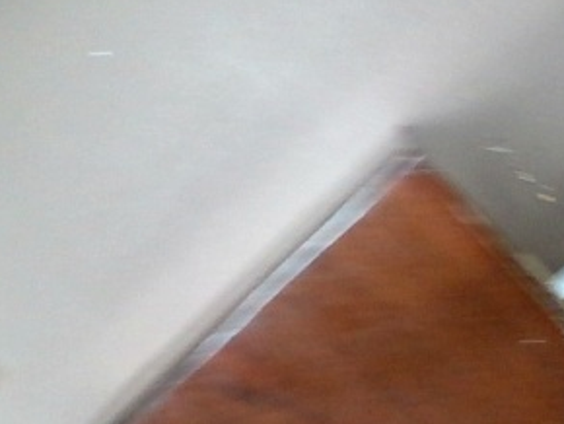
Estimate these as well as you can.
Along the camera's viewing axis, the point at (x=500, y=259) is 26.0 centimeters out.
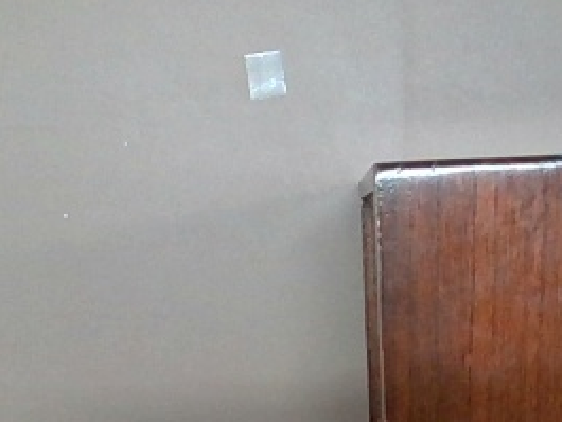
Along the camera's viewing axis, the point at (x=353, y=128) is 56.4 centimeters out.
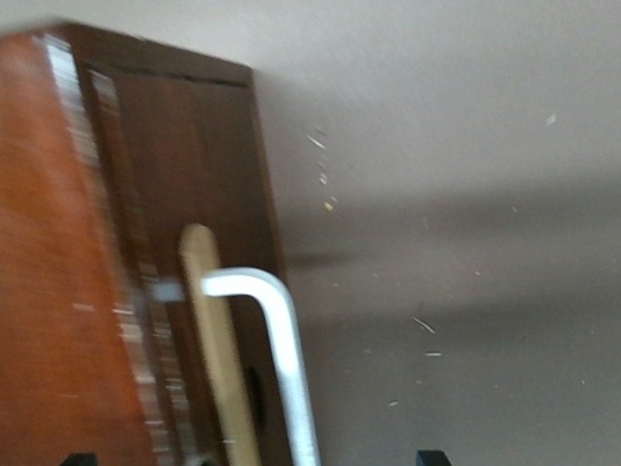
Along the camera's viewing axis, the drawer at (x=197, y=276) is 20.2 centimeters out.
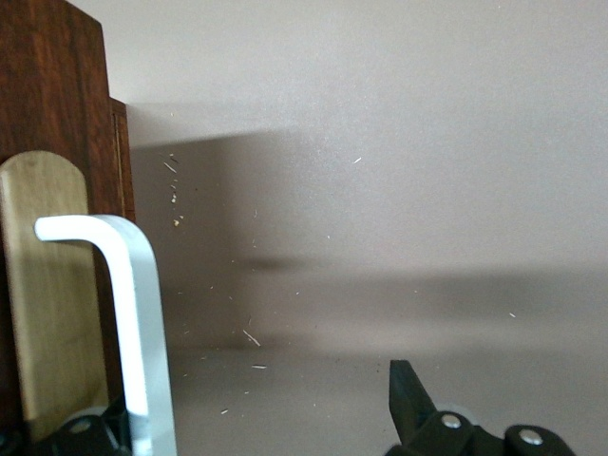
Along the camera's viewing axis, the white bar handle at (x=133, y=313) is 10.6 centimeters out.
